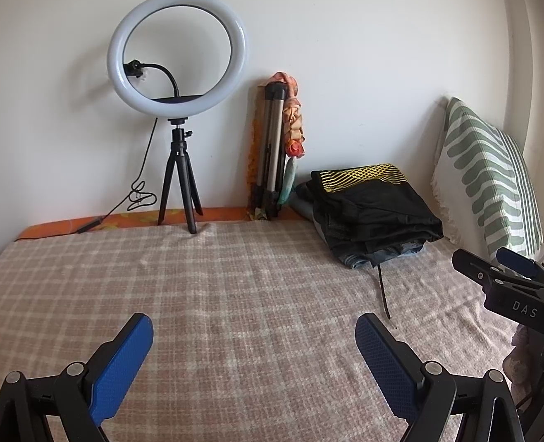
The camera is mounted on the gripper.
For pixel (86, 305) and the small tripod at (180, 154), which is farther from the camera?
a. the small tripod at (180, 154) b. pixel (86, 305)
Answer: a. the small tripod at (180, 154)
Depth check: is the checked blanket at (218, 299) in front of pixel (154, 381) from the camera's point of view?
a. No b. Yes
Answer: a. No
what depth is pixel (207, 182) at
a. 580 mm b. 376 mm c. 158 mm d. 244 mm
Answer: a. 580 mm
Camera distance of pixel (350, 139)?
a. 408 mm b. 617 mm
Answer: b. 617 mm
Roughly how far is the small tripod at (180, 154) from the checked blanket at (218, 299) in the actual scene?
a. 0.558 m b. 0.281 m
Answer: b. 0.281 m
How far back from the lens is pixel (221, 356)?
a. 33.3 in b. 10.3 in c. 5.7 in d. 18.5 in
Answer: b. 10.3 in
